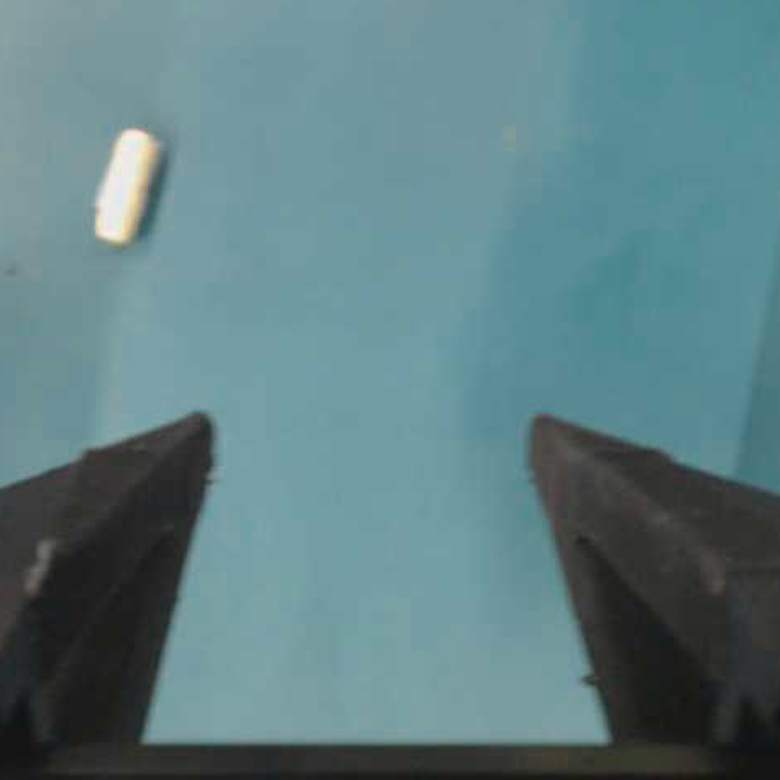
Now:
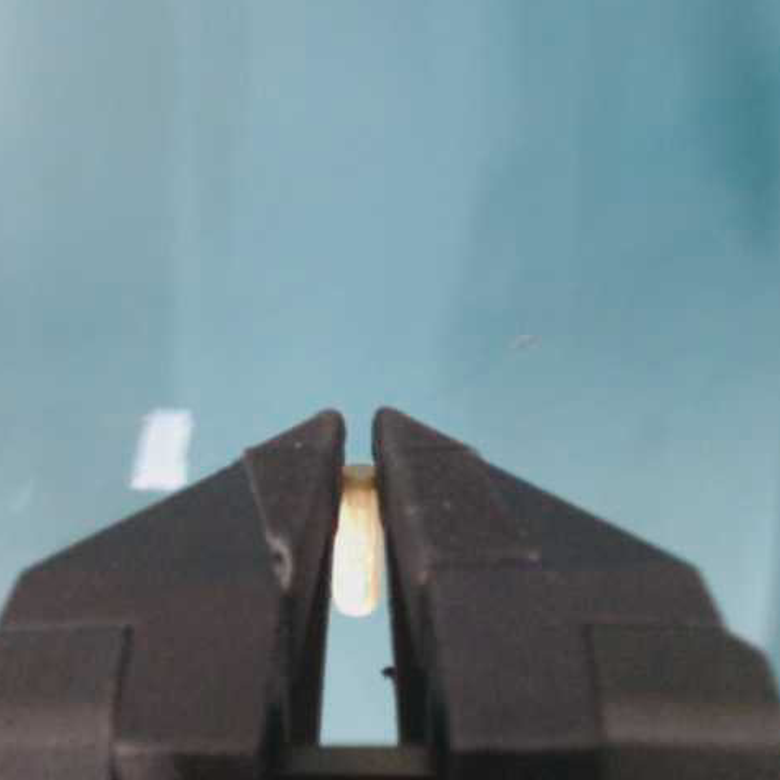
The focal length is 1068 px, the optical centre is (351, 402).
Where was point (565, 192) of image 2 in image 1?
[610, 17]
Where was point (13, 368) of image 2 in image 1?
[53, 71]
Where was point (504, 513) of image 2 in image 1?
on the gripper
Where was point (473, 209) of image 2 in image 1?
[520, 15]
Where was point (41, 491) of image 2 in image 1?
[48, 195]
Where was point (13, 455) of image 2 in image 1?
[31, 154]
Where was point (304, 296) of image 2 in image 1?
[343, 63]
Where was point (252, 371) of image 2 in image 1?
[278, 123]
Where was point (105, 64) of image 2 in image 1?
out of view
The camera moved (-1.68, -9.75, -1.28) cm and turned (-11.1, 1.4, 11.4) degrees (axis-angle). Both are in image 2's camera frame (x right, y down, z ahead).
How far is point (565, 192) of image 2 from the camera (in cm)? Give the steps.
Match in image 1: (610, 17)
Lens distortion: small
With the camera's turn undone = (610, 17) rotated by (11.1, -1.4, -11.4) degrees = (497, -281)
Parallax in y = -281 − 192 = -473 px
Pixels from centre = -281 − 402 = -683 px
Depth = (focal length × move down − pixels from centre × move ahead) ÷ parallax = (1068 × (-9.75) − (-683) × (-1.28)) ÷ (-473) = (-10413 − 874.24) ÷ (-473) = -11287.24 ÷ (-473) = 23.9 cm
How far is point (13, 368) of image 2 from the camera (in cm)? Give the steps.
Match in image 1: (53, 71)
Lens distortion: small
With the camera's turn undone = (53, 71) rotated by (11.1, -1.4, -11.4) degrees = (-87, -99)
Parallax in y = -99 − 368 = -467 px
Pixels from centre = -99 − 402 = -501 px
Depth = (focal length × move down − pixels from centre × move ahead) ÷ parallax = (1068 × (-9.75) − (-501) × (-1.28)) ÷ (-467) = (-10413 − 641.28) ÷ (-467) = -11054.28 ÷ (-467) = 23.7 cm
